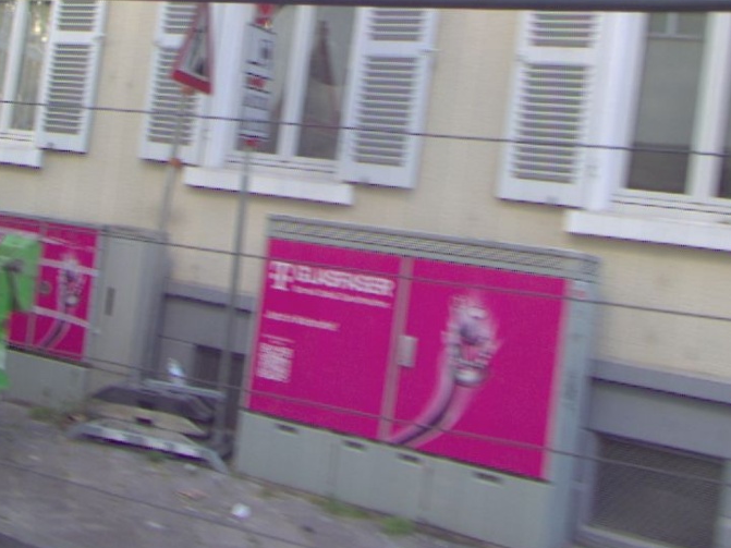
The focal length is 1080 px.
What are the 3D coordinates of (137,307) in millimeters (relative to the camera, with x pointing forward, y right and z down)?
(7513, -1619, 226)

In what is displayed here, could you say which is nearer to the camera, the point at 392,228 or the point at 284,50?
the point at 392,228

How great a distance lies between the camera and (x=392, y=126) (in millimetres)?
7082

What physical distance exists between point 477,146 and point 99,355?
10.00ft

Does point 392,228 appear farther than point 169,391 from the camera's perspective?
No

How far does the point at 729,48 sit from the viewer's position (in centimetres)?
642

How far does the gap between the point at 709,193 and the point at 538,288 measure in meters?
1.26

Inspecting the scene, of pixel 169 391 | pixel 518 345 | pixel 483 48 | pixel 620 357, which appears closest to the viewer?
pixel 518 345

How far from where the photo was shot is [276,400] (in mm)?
6662

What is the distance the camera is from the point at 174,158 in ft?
23.5

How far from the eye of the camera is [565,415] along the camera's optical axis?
5972 millimetres

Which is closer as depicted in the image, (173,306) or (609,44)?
(609,44)

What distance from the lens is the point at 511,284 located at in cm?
606

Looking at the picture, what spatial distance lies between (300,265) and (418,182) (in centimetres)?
100

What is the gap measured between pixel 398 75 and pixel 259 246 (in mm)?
1535

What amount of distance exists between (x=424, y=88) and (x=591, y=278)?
1691 mm

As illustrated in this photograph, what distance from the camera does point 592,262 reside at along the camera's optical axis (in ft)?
19.5

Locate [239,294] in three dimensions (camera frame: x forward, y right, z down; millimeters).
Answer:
(7255, -871, 132)

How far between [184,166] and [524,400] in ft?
10.5

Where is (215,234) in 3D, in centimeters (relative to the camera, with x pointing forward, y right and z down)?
(775, -111, -28)

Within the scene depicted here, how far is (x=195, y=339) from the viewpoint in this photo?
25.2 feet

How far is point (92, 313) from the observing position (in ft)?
25.1

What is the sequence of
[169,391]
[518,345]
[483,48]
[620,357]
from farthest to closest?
1. [169,391]
2. [483,48]
3. [620,357]
4. [518,345]
